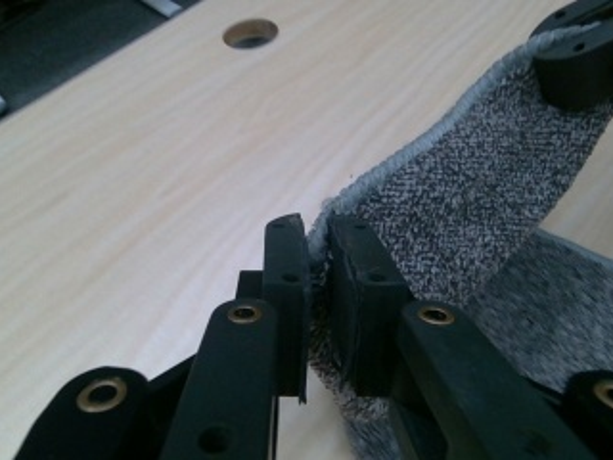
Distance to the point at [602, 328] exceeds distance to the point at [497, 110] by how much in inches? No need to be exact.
2 inches
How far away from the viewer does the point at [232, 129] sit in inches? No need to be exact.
12 inches
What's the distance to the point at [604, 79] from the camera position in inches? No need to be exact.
5 inches
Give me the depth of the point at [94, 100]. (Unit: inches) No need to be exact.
13 inches
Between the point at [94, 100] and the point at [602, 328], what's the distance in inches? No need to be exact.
14 inches
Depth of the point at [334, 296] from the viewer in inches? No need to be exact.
4 inches
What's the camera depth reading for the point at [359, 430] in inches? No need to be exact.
7 inches
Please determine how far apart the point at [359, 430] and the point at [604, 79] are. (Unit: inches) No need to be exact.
6 inches
